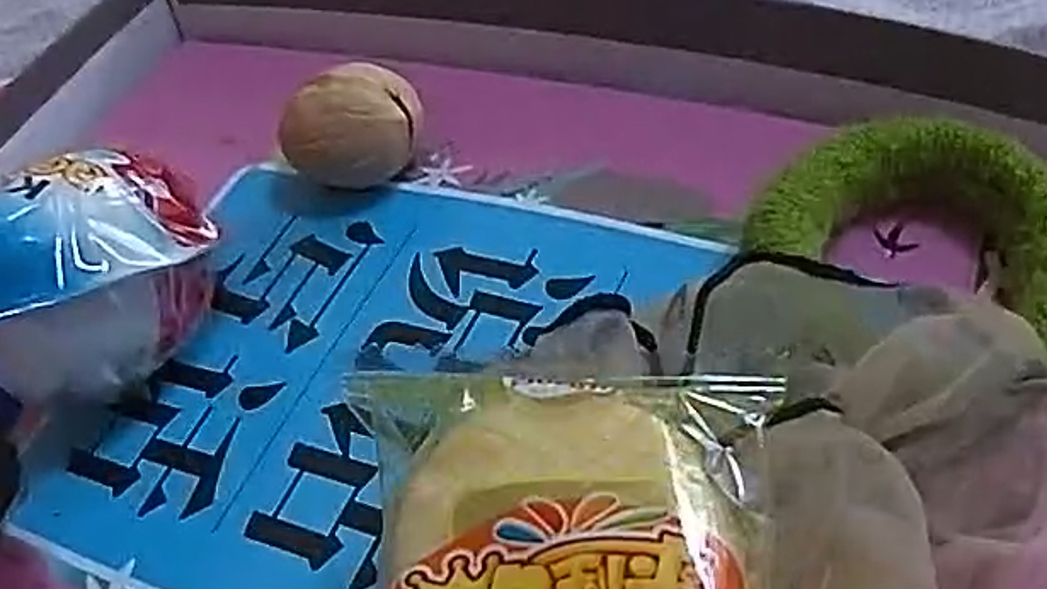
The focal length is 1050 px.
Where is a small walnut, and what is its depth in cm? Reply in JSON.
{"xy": [354, 123], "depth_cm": 22.5}
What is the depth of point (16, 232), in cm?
16.8
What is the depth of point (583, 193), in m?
0.235
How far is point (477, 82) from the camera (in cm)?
26.4
